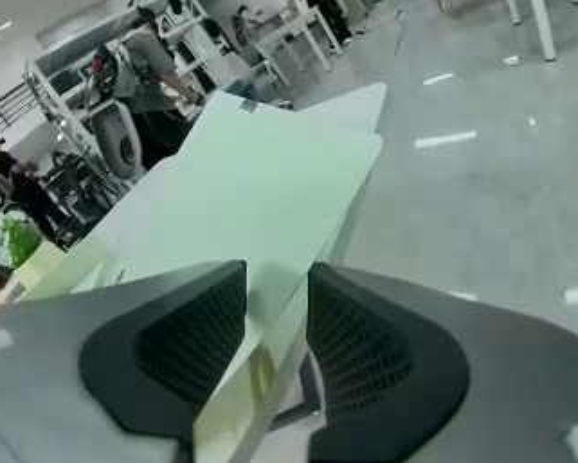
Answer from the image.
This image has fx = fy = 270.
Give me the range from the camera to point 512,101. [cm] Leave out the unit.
106.1
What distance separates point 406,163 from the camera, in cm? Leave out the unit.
131.4
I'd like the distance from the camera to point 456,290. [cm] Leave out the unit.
84.7
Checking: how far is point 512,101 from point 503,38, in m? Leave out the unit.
0.827
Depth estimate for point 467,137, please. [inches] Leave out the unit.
45.3
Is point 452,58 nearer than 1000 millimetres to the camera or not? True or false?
false
